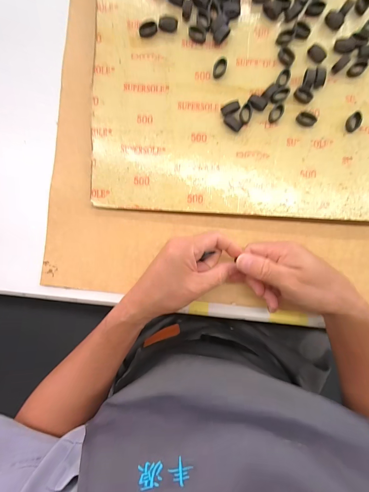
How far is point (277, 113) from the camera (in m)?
0.304
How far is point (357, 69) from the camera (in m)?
0.302
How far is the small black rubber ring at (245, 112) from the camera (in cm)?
30.8
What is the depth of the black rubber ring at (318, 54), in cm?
30.5
